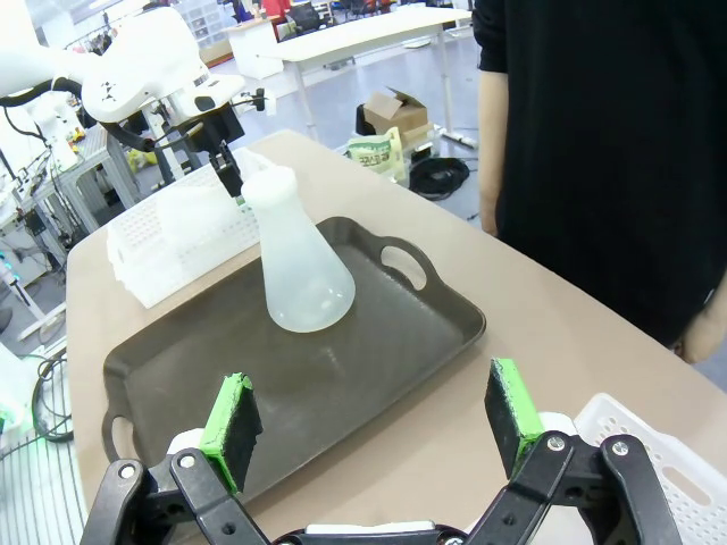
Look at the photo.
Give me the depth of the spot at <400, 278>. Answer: Around 0.495 meters.
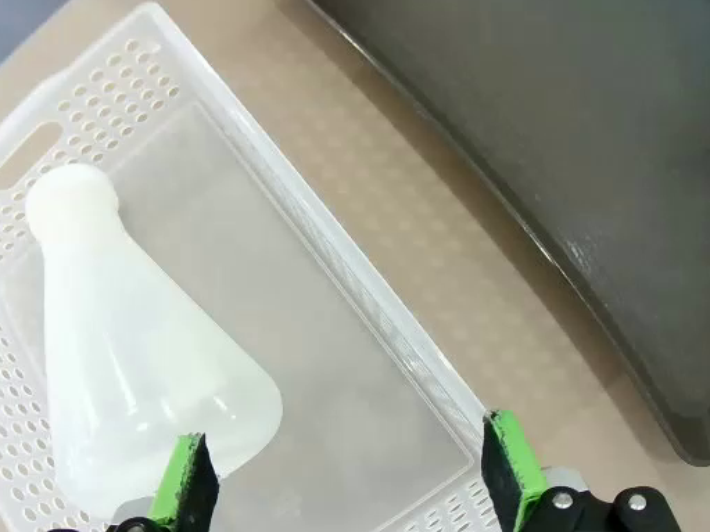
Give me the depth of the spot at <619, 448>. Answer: Around 0.224 meters.
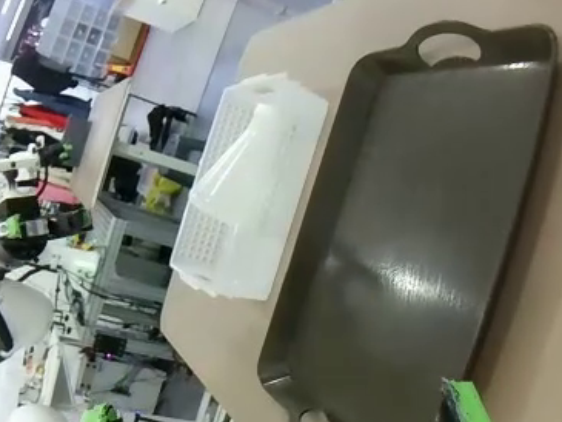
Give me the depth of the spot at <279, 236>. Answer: Around 0.692 meters.
